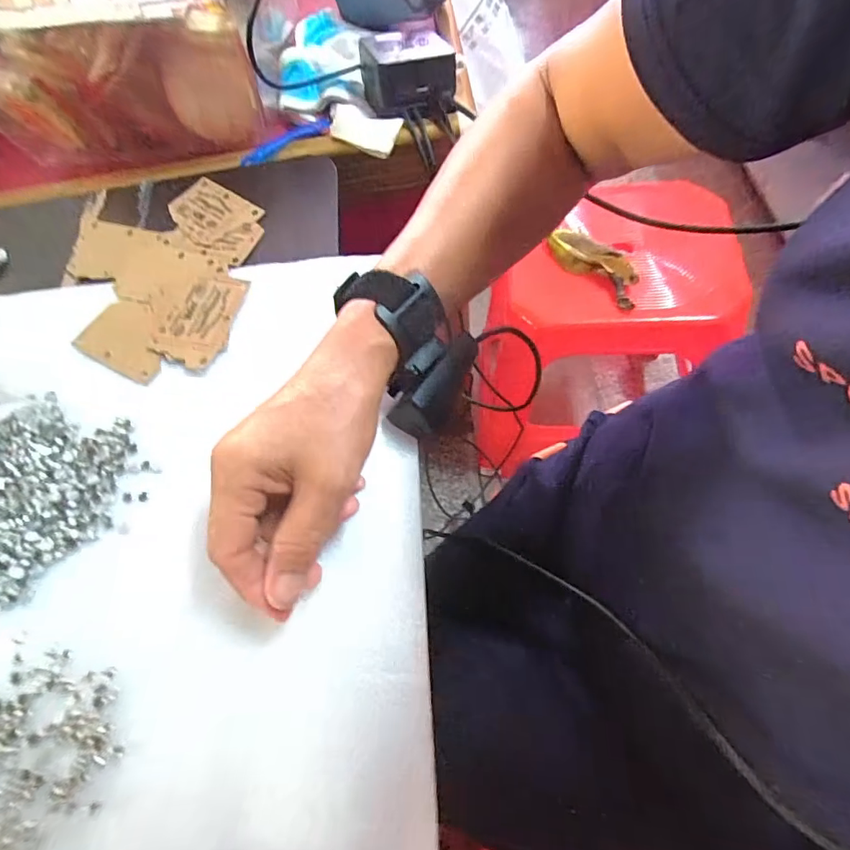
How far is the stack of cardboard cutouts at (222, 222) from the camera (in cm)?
39.7
